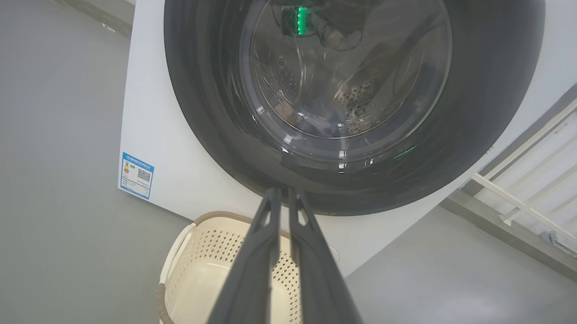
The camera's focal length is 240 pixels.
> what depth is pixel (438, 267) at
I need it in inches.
around 37.2 inches
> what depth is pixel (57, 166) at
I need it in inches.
around 21.1 inches
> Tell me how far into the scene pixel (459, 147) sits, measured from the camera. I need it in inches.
around 13.9 inches
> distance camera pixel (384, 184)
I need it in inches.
around 15.9 inches
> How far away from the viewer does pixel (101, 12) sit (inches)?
around 40.4 inches
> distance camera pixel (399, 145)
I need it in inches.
around 15.1 inches
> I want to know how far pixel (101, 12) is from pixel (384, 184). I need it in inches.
around 53.2 inches
